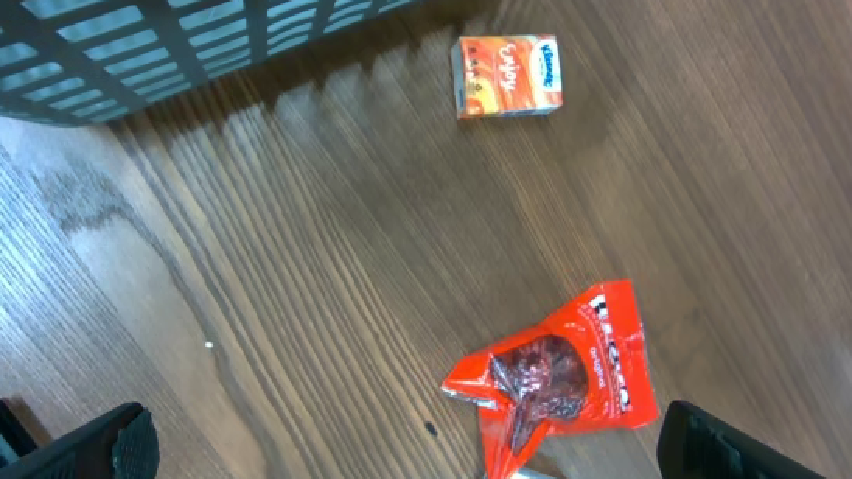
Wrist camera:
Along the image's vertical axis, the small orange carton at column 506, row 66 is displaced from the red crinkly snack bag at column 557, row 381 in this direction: up.
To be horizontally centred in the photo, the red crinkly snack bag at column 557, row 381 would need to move left.
